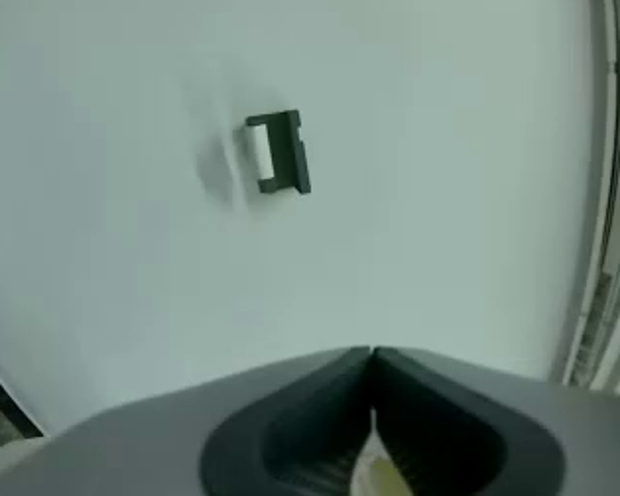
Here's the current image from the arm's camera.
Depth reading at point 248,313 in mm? 733mm
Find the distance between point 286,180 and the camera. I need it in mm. 585mm
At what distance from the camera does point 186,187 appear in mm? 605mm
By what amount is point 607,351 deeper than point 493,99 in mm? 436mm
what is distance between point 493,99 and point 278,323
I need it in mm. 843mm
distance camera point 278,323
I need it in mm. 759mm
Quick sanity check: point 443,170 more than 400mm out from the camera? yes
